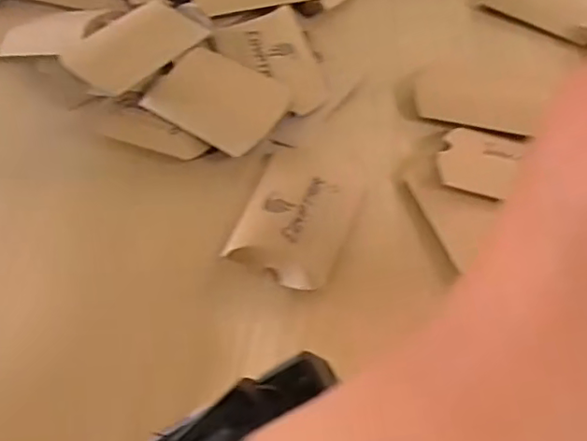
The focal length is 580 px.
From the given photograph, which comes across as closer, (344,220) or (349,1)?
(344,220)

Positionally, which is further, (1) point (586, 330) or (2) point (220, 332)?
(2) point (220, 332)

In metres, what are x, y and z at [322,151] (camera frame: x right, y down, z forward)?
(0.017, -0.041, 0.345)

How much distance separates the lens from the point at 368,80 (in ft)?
1.270

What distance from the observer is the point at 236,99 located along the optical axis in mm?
358

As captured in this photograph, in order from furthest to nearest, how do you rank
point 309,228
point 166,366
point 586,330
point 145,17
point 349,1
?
point 349,1
point 145,17
point 309,228
point 166,366
point 586,330

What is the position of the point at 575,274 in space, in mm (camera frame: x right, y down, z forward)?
(57, 11, 117)

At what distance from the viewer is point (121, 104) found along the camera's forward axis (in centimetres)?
36.9

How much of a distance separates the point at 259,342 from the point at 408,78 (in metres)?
0.209

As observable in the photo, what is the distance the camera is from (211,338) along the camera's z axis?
0.289m

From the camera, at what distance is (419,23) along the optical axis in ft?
1.376

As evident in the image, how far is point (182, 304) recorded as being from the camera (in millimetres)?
303

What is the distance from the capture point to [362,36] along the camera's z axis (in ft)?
1.351

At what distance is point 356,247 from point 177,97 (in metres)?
0.152

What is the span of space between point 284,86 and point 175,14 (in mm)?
93

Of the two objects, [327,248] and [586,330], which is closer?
[586,330]

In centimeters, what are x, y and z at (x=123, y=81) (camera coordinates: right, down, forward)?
(-10.6, -8.7, 36.3)

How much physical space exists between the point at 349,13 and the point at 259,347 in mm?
263

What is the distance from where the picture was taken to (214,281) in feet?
1.015

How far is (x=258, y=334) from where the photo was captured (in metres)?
0.288

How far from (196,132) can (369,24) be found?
160 mm

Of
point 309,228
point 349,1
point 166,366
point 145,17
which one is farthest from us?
point 349,1

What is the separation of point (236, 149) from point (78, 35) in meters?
0.149
